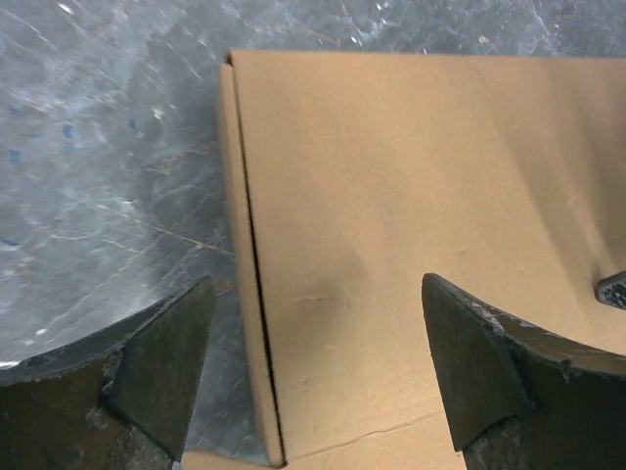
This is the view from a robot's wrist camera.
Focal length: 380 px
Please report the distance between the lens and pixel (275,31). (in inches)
Maybe 9 inches.

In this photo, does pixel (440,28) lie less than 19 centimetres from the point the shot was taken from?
Nope.

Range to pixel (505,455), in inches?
I'd estimate 3 inches.

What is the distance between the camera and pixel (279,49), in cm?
Roughly 23 centimetres from the viewpoint.

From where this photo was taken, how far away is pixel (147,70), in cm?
It's 21 centimetres away.

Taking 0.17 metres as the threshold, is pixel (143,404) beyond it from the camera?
Nope.

